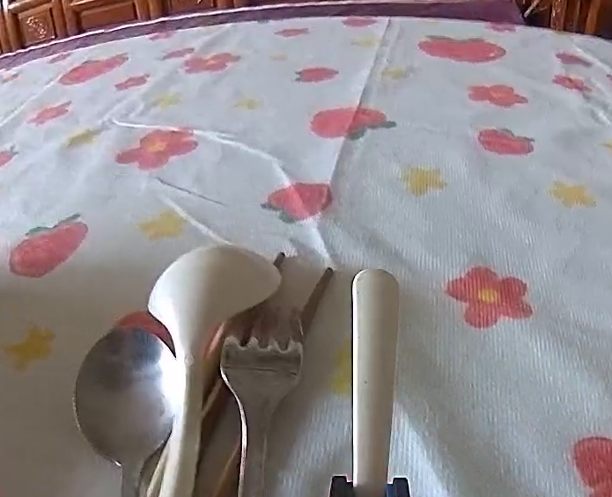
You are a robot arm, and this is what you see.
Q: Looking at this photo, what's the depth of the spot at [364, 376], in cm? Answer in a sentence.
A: Along the camera's viewing axis, the spot at [364, 376] is 13cm out.
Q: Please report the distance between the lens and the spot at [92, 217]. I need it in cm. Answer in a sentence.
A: In camera coordinates, the spot at [92, 217] has a depth of 30cm.
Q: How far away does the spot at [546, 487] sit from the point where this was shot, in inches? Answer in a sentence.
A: Seen from the camera, the spot at [546, 487] lies at a depth of 6in.
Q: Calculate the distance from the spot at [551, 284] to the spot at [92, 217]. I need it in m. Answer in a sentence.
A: The spot at [551, 284] and the spot at [92, 217] are 0.24m apart.
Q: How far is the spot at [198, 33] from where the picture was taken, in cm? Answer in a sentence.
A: The distance between the lens and the spot at [198, 33] is 59cm.
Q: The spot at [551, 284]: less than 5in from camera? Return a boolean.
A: False
